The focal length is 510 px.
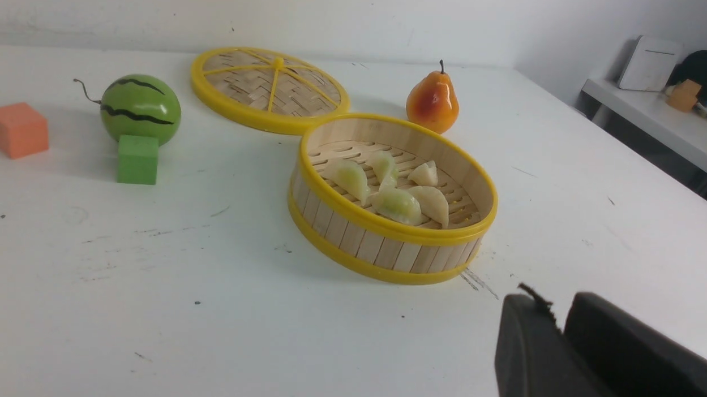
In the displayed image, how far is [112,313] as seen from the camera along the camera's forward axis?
1.255 ft

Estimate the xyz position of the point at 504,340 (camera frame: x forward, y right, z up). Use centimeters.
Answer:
(11.3, 3.3, -3.2)

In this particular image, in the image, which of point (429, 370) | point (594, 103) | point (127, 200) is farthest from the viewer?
point (594, 103)

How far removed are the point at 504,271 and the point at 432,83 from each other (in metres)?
0.309

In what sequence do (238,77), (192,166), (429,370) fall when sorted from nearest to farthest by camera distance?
1. (429,370)
2. (192,166)
3. (238,77)

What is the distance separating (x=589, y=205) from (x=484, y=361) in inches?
15.55

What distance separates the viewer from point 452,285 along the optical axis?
51.5 cm

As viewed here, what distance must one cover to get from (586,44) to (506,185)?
72.7cm

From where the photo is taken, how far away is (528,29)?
111.6 centimetres

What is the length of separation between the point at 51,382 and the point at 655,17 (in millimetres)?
1496

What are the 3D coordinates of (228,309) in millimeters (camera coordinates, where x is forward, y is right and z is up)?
(414, -101, -90)

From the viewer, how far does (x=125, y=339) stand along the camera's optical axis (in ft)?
1.209

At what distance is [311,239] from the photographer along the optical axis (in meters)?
0.506

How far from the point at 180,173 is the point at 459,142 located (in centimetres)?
43.3

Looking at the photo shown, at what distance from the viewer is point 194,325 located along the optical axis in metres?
0.393

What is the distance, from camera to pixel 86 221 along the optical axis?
0.447m

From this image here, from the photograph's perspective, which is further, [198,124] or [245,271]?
[198,124]

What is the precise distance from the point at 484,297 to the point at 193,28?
0.572 metres

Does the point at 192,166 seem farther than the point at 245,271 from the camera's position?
Yes

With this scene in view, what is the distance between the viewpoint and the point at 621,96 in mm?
1301

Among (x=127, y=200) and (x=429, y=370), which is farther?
(x=127, y=200)

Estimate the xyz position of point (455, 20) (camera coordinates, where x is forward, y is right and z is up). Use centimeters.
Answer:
(100.5, 19.9, 34.8)

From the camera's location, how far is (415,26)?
967 millimetres
